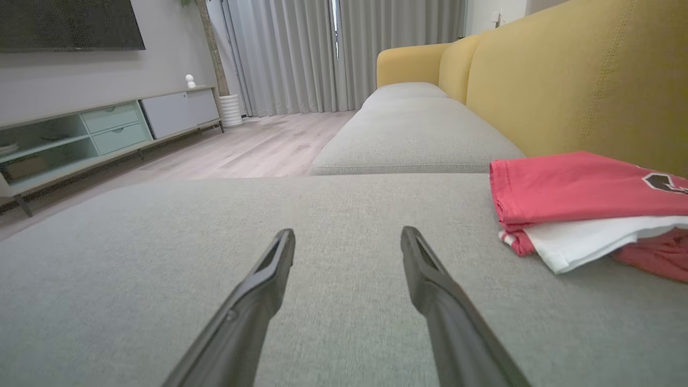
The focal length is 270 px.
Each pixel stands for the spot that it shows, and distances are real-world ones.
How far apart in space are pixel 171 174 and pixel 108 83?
1.042 meters

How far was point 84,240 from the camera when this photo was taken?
348 millimetres

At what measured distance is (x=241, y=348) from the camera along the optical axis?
0.061 meters

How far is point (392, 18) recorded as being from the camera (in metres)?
2.958

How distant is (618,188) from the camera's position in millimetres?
241

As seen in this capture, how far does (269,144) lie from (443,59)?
162.0cm

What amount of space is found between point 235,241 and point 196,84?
10.864 feet

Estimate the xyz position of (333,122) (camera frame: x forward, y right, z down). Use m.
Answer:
(2.902, -0.121, -1.016)

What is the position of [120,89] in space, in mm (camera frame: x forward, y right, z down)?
(2099, -1832, -1029)

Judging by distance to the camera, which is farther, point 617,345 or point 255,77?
point 255,77

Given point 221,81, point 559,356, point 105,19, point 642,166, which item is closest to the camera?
point 559,356

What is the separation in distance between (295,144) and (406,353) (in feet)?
7.120

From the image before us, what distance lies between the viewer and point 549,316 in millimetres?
193

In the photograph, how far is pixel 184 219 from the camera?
36.7cm

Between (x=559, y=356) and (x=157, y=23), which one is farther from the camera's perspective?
(x=157, y=23)

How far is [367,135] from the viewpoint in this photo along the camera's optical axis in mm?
769

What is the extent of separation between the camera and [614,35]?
42.0cm

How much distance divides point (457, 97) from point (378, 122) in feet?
3.041

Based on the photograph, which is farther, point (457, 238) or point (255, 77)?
point (255, 77)

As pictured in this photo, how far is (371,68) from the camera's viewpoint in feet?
10.655

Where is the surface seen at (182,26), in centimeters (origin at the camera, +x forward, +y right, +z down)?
(265.4, -167.2, -194.6)

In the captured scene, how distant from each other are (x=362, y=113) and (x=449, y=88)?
3.245 feet

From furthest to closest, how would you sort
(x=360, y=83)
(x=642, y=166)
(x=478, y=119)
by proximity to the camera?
(x=360, y=83), (x=478, y=119), (x=642, y=166)
